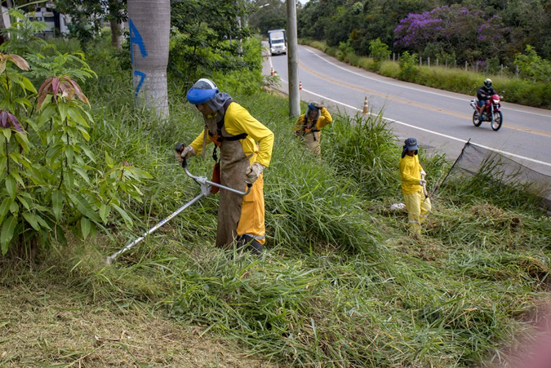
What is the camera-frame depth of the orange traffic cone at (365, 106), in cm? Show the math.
Edges: (365, 96), (365, 114)
Actual size parallel to the image plane ≈ 32.2 cm
Size in pixels = 114 − 96 = 18 px
Focal length ≈ 570 px
Depth = focal length × actual size ÷ size in pixels = 570 × 32.2 ÷ 18 = 1019.7 cm
